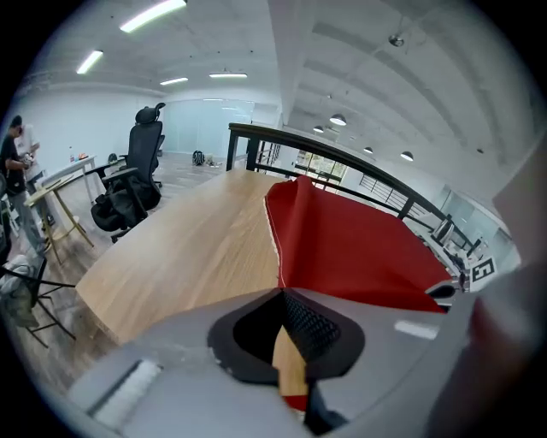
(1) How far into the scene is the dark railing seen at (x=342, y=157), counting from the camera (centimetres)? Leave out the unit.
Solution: 73.4
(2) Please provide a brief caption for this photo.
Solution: Red fabric on a table in an office
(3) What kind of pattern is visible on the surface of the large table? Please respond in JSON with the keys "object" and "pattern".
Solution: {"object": "large table", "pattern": "wood grain"}
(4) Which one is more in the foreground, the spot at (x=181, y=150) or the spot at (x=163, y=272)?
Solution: spot at (x=163, y=272)
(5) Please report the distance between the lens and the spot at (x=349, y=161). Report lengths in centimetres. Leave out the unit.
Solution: 74.2
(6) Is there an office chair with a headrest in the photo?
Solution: Yes, there is.
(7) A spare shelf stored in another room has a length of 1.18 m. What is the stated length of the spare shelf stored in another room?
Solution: The spare shelf has a stated length of 1.18 m.
